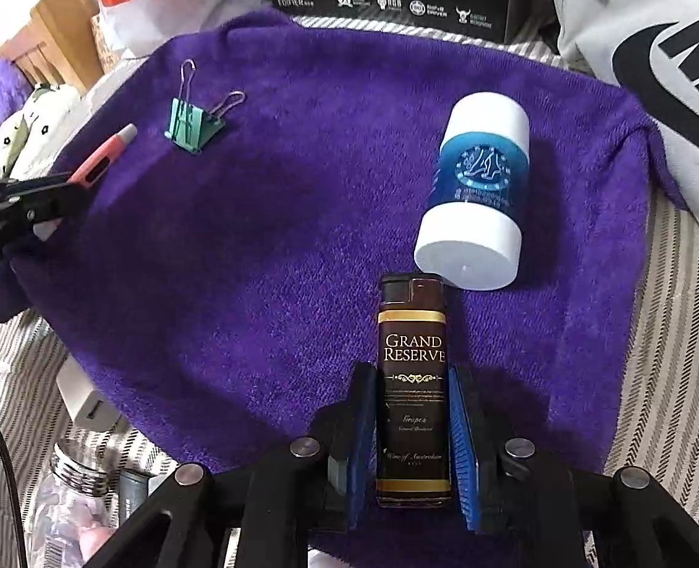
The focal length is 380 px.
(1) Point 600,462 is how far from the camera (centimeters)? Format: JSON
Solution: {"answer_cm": 7.7}
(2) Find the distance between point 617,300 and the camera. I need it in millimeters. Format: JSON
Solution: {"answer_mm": 97}
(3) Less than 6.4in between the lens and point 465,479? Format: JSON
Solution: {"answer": true}
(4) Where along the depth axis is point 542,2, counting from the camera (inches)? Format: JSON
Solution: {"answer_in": 7.4}
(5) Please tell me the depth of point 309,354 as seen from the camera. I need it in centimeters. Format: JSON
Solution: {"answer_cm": 14.3}
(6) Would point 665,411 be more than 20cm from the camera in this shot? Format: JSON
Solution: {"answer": false}
